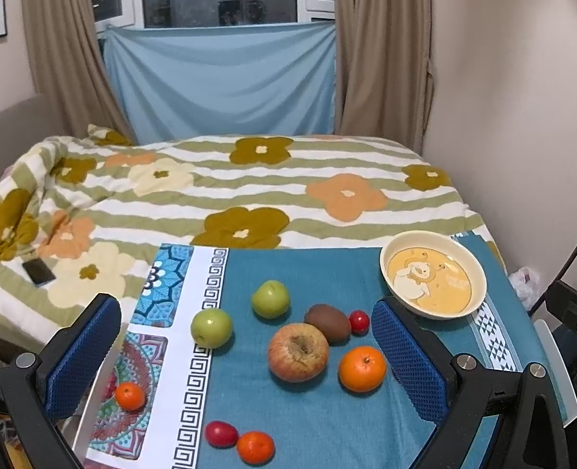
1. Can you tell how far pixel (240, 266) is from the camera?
49.1 cm
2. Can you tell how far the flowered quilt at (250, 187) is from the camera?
104.1 cm
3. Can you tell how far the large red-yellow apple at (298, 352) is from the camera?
30.9 cm
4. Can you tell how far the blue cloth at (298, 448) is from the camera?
26.7 cm
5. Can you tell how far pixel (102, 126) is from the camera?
142.9 cm
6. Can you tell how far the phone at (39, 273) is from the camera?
63.7 cm
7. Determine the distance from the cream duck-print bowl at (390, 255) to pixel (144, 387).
43.1 cm
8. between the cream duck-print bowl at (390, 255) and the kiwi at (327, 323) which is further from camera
the cream duck-print bowl
